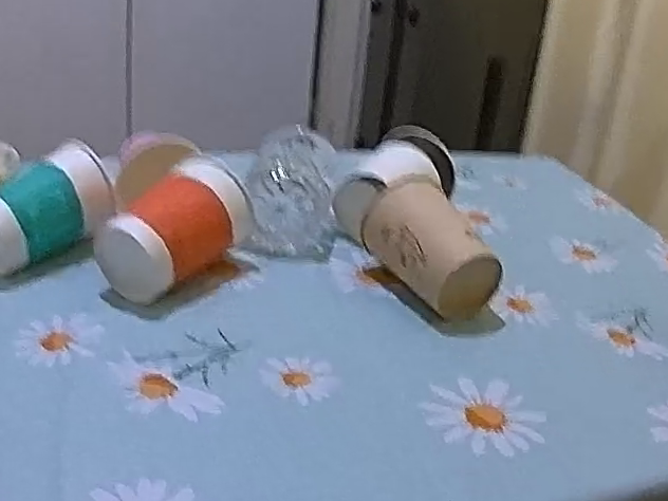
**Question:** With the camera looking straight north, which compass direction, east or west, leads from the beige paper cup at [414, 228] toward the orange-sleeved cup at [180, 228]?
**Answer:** West.

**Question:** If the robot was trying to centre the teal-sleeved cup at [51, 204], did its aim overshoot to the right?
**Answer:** Yes.

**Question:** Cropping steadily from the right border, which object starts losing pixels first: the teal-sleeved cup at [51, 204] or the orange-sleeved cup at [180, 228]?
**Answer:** The orange-sleeved cup.

